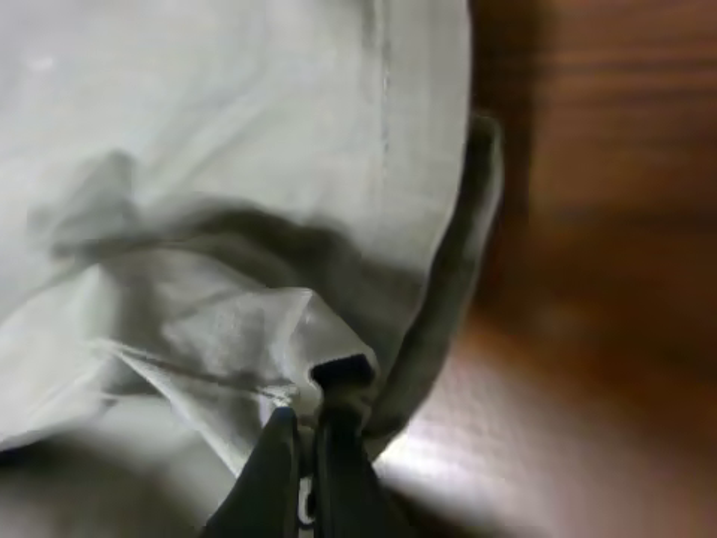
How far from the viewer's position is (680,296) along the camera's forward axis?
118 millimetres

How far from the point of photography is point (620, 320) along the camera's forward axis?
123 mm

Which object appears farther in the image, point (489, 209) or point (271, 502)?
point (489, 209)

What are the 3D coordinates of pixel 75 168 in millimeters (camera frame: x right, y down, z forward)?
(-108, -39, 175)

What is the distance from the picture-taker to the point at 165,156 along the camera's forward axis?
6.41 inches

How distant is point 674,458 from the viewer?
0.388 feet

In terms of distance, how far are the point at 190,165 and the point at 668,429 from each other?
15.3 cm

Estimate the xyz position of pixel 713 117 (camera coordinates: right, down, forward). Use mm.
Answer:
(79, -34, 116)

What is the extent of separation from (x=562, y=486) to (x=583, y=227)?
0.07 metres

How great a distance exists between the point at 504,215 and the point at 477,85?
37 millimetres

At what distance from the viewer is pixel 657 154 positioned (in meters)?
0.12

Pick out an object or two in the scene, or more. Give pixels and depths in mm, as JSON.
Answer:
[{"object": "shorts", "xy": [60, 178], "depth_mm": 177}]

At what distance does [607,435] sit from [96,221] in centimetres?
17.7

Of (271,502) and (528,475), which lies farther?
(528,475)

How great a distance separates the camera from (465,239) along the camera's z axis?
0.14m

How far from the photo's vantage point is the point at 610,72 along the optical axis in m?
0.12

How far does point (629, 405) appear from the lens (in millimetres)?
122

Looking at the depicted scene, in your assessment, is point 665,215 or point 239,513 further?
point 665,215
